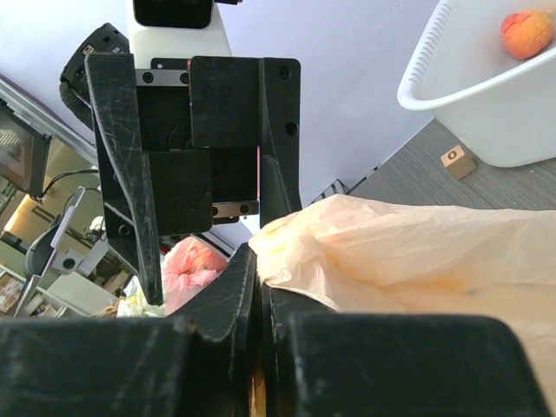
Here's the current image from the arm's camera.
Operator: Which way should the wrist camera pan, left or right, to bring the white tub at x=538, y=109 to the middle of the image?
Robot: Right.
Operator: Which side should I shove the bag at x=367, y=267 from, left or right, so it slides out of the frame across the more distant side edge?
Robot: Right.
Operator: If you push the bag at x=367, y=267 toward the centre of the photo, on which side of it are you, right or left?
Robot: Right.
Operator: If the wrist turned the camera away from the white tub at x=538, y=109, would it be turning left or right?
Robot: Left.
